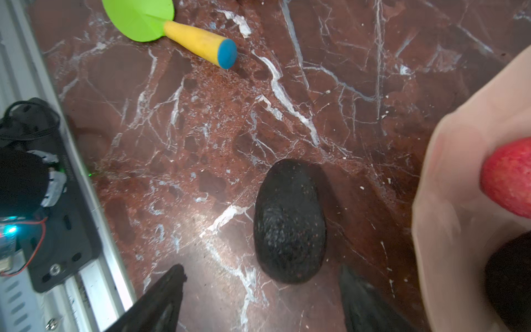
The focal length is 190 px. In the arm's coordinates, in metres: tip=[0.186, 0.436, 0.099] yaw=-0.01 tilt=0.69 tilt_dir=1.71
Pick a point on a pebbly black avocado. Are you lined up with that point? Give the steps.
Pebbly black avocado: at (290, 226)
Where the gripper would land if lowered straight down: (263, 257)
Offset right in the image ≈ 0.019 m
Offset up in the image ≈ 0.019 m
Image right, in the arm's axes = (cos(yaw), sin(yaw)) = (cos(-0.01), sin(-0.01)) = (1.000, -0.010)
Image up, in the arm's axes = (-sin(yaw), cos(yaw)) = (0.010, 1.000)
Move = offset right × image right + offset up × image up = 0.019 × (1.000, -0.010) + 0.019 × (0.010, 1.000) = (0.019, 0.019) m
Target = tip + move = (0.186, 0.436) + (0.019, 0.019) = (0.205, 0.455) m
Length of the move = √(0.019² + 0.019²) = 0.027 m
Lined up (within 0.02 m)? 0.027 ≥ 0.02, so no
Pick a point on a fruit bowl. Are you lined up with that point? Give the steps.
Fruit bowl: at (461, 226)
Where the gripper would land if lowered straight down: (263, 257)
Offset right in the image ≈ 0.164 m
Offset up in the image ≈ 0.016 m
Image right, in the arm's axes = (cos(yaw), sin(yaw)) = (cos(-0.01), sin(-0.01)) = (1.000, -0.010)
Image up, in the arm's axes = (-sin(yaw), cos(yaw)) = (0.010, 1.000)
Move = offset right × image right + offset up × image up = 0.164 × (1.000, -0.010) + 0.016 × (0.010, 1.000) = (0.164, 0.014) m
Target = tip + move = (0.186, 0.436) + (0.164, 0.014) = (0.350, 0.450) m
Length of the move = √(0.164² + 0.014²) = 0.165 m
Lined up (within 0.02 m)? 0.165 ≥ 0.02, so no
